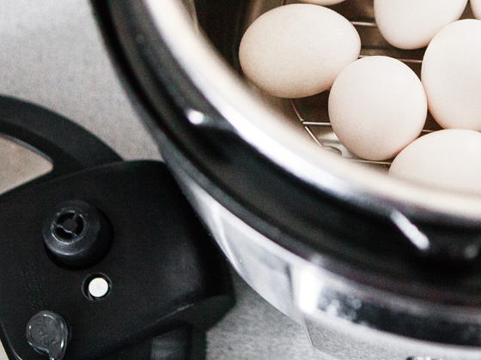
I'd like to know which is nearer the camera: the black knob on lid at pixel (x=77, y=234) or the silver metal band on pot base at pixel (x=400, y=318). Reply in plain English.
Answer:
When the black knob on lid at pixel (x=77, y=234) and the silver metal band on pot base at pixel (x=400, y=318) are compared by distance to the camera, the closer is the silver metal band on pot base.
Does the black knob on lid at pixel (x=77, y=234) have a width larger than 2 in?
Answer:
Nope.
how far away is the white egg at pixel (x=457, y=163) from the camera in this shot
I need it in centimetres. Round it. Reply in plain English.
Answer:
In this image, the depth of the white egg at pixel (x=457, y=163) is roughly 35 cm.
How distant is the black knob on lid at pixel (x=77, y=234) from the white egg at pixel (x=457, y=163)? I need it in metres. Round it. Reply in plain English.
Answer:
The Euclidean distance from the white egg at pixel (x=457, y=163) to the black knob on lid at pixel (x=77, y=234) measures 0.15 m.
